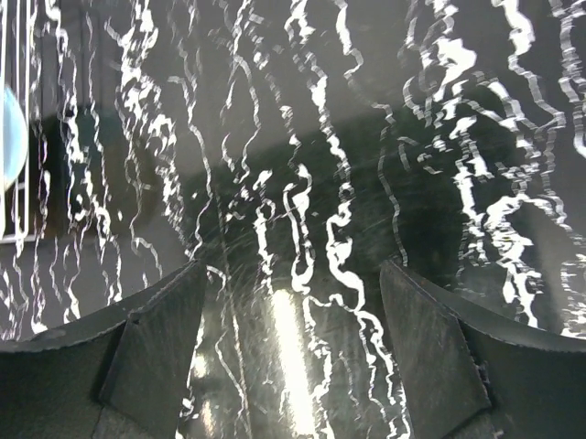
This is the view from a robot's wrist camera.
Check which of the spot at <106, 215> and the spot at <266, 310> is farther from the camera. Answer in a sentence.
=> The spot at <106, 215>, it's more distant.
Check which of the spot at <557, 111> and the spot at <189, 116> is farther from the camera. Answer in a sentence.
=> The spot at <189, 116>, it's more distant.
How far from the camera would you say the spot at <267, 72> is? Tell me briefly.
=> Around 374 mm.
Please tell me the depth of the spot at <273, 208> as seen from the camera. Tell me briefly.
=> Close to 356 mm.
